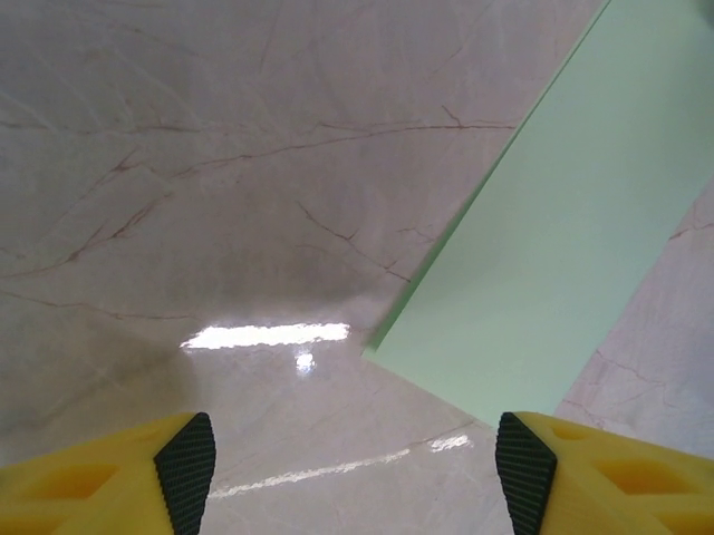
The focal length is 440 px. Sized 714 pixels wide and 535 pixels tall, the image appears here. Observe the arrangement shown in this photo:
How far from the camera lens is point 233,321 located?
0.098 metres

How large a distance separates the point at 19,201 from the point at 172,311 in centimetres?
3.3

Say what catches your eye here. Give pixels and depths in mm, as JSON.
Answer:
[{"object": "paper", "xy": [580, 234], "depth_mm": 145}]

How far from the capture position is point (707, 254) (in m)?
0.192

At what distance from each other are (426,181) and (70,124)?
0.075 metres

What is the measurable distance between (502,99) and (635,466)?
8.6 centimetres

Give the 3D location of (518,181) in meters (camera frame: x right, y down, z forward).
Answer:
(0.047, -0.025, 0.124)

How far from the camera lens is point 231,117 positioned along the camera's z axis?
0.273ft

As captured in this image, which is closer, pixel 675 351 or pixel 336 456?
pixel 336 456

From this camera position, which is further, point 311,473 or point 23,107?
point 311,473

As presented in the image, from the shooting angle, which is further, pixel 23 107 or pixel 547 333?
pixel 547 333

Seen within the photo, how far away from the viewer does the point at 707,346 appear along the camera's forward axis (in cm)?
22.8

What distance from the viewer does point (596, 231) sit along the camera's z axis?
0.487 ft

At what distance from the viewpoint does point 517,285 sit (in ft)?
0.456

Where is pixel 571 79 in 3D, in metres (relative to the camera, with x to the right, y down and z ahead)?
(0.061, -0.052, 0.120)

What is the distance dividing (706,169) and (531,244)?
93 mm

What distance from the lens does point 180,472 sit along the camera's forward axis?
0.254 feet

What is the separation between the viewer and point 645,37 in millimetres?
127
